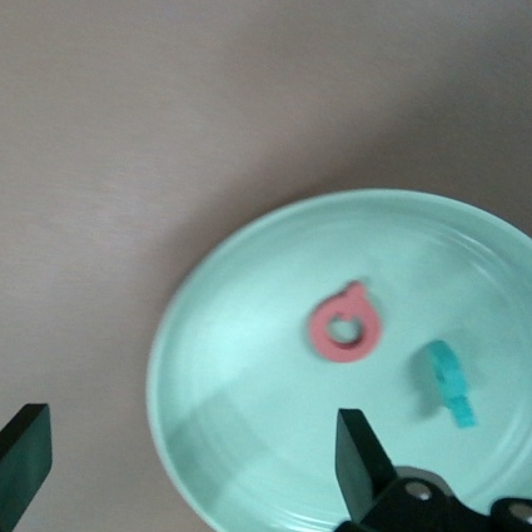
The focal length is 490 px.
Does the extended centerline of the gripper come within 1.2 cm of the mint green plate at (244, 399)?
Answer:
No
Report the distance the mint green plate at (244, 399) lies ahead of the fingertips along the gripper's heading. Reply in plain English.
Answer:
For the fingertips to be even with the mint green plate at (244, 399), the arm must advance 8.0 cm.
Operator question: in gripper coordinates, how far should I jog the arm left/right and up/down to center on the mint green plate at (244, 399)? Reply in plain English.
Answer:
To line the gripper up with the mint green plate at (244, 399) in its own frame, it should move 2.0 cm right and 2.1 cm down.
